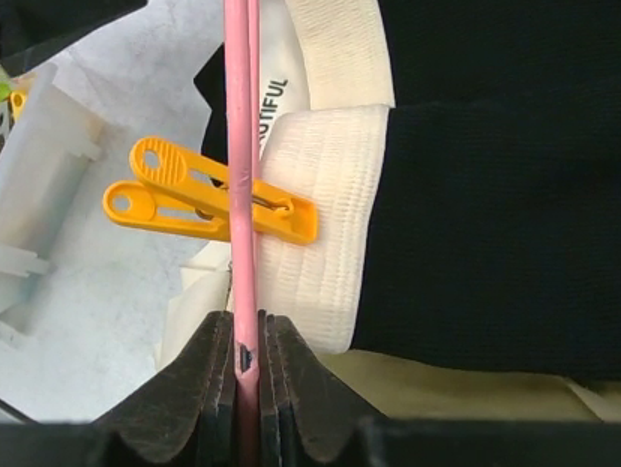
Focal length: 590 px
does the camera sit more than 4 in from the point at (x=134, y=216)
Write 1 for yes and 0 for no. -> 1
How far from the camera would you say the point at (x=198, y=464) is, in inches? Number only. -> 2.6
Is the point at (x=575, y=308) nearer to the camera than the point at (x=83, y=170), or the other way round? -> point at (x=575, y=308)
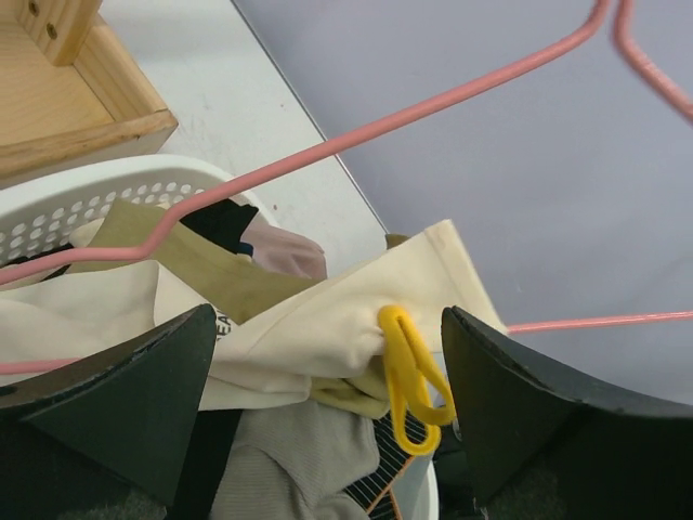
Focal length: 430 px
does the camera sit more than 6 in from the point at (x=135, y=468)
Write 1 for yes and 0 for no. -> 0
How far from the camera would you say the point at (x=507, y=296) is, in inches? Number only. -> 26.8
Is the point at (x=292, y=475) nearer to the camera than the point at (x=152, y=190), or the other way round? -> point at (x=292, y=475)
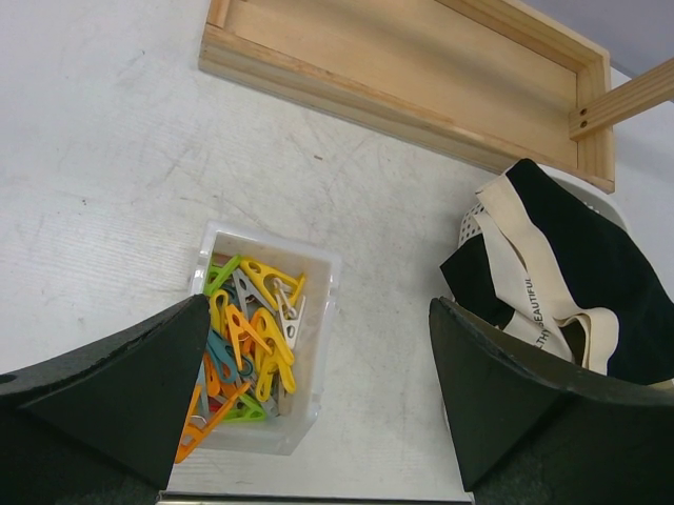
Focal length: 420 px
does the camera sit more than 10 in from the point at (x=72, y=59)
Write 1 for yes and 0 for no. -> 1
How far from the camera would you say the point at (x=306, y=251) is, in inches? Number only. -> 13.9
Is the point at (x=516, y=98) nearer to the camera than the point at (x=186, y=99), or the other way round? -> point at (x=186, y=99)
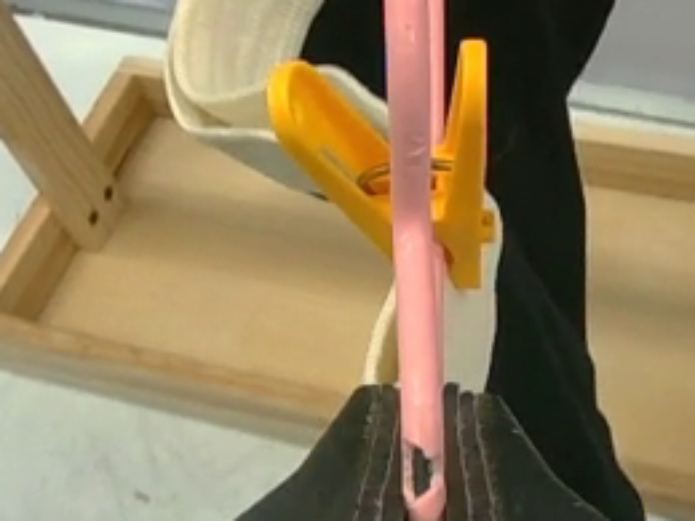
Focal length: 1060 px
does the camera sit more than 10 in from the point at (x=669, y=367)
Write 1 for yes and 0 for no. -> 1
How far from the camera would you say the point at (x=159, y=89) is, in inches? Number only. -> 30.5
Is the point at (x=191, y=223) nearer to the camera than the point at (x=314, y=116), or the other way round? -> point at (x=314, y=116)
